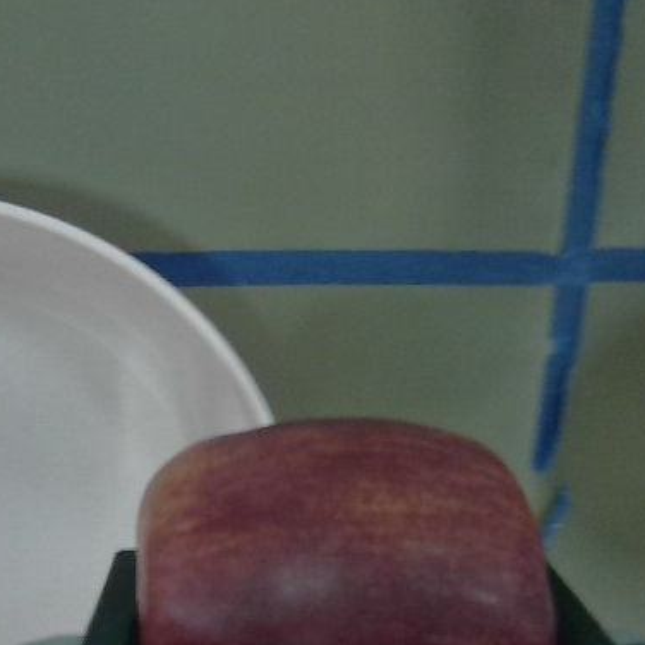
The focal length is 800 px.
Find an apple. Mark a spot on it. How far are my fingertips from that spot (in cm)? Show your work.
Where the fingertips would meet: at (327, 589), depth ≈ 15.9 cm
Apple: at (345, 604), depth ≈ 11.8 cm
Forward = object depth - fingertip depth = 11.8 - 15.9 = -4.1 cm
Right of the fingertips ≈ 0.0 cm
Down from the fingertips ≈ -0.8 cm
Total distance = sqrt(forward^2 + right^2 + down^2) = sqrt((-4.1)^2 + 0.0^2 + (-0.8)^2) = 4.2 cm
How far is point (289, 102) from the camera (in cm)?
21.4
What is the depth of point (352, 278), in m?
0.23
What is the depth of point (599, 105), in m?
0.22
